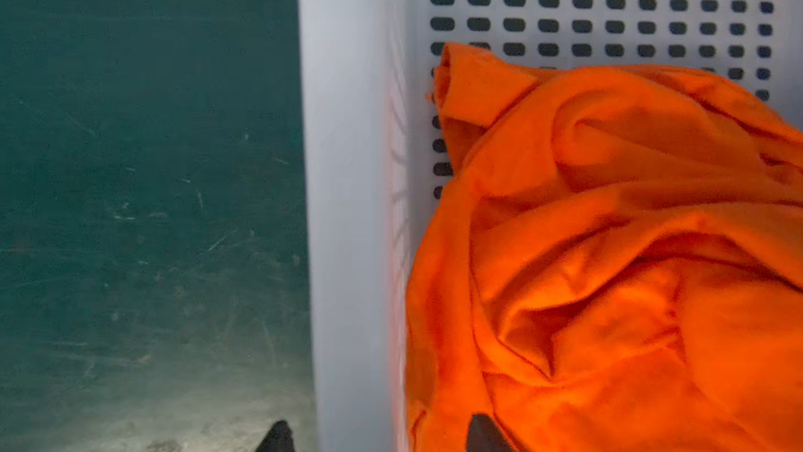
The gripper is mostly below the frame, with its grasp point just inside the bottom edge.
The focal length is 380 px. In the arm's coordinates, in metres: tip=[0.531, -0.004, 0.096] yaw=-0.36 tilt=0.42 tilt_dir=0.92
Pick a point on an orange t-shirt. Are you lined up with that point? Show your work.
Orange t-shirt: pixel (619, 292)
Going straight down, the gripper lands at: (366, 450)
Error right in the image ≈ 0.091 m
Error up in the image ≈ 0.029 m
Image right, in the arm's axes = (cos(yaw), sin(yaw)) = (cos(-0.36), sin(-0.36)) = (0.936, -0.352)
Image up, in the arm's axes = (-sin(yaw), cos(yaw)) = (0.352, 0.936)
Move = error right × image right + error up × image up = 0.091 × (0.936, -0.352) + 0.029 × (0.352, 0.936) = (0.095, -0.005) m
Target = tip + move = (0.531, -0.004) + (0.095, -0.005) = (0.626, -0.009) m
Distance to move = √(0.095² + (-0.005)²) = 0.095 m
Lined up (within 0.02 m)? 0.095 ≥ 0.02, so no
